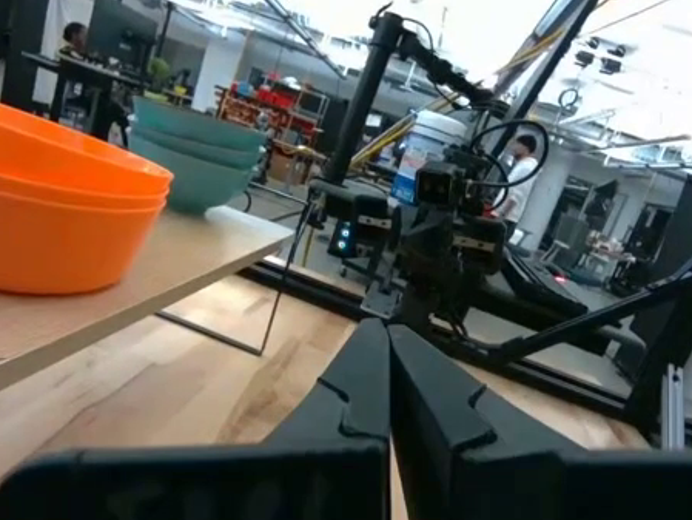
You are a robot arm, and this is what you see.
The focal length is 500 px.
**Say the depth of the spot at column 517, row 272. Reply in plain English.**
In camera coordinates, the spot at column 517, row 272 has a depth of 96.9 centimeters.

**What's the range from the camera to the spot at column 268, row 233? Reply in plain English.**
The camera is separated from the spot at column 268, row 233 by 46.9 centimeters.

**If you stretched a string from the spot at column 299, row 96 straight to the spot at column 338, row 172, how long would it be? Reply in plain English.**
Going straight from the spot at column 299, row 96 to the spot at column 338, row 172 covers 265.1 centimeters.

**Is the spot at column 39, row 321 more in the foreground than the spot at column 201, row 343? Reply YES or NO.**
YES

**What depth does the camera see the spot at column 421, row 236 at? Reply in plain English.**
The picture puts the spot at column 421, row 236 at a depth of 73.6 centimeters.

**which one is more distant the spot at column 338, row 172 or the spot at column 299, row 96
Reply in plain English.**
Between the spot at column 299, row 96 and the spot at column 338, row 172, the one that lies farther from the camera is the spot at column 299, row 96.

